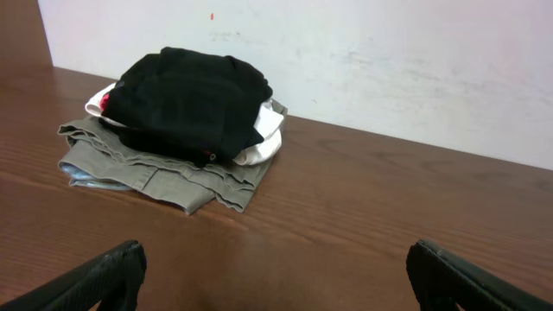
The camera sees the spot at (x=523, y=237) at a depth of 40 centimetres.
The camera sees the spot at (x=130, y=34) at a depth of 56 centimetres.
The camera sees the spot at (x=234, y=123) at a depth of 34 centimetres.
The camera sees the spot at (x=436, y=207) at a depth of 42 centimetres.
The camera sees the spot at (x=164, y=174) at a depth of 33 centimetres.
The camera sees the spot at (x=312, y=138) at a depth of 54 centimetres.
